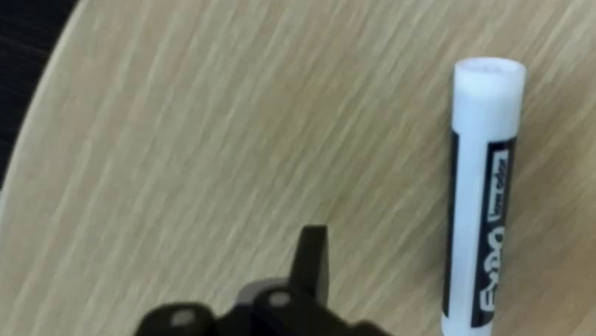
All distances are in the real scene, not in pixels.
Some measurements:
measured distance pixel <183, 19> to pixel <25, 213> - 83 mm
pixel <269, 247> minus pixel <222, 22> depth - 28 mm
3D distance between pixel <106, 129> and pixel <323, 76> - 66 mm
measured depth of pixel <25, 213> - 182 mm
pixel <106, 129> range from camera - 167 mm
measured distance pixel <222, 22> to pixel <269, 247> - 71 mm
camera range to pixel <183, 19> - 151 mm
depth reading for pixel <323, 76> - 153 mm
